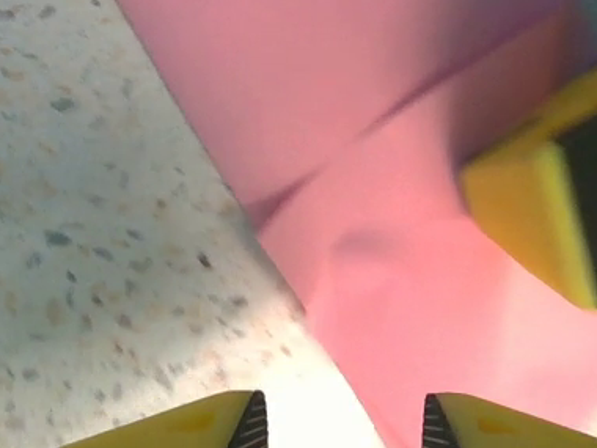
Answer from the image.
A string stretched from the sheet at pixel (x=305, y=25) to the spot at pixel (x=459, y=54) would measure 3.8 centimeters.
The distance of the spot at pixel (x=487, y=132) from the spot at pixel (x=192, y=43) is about 7.2 centimeters.
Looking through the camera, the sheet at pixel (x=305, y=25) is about 13.1 centimeters away.
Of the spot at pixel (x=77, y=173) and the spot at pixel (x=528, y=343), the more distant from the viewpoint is the spot at pixel (x=528, y=343).
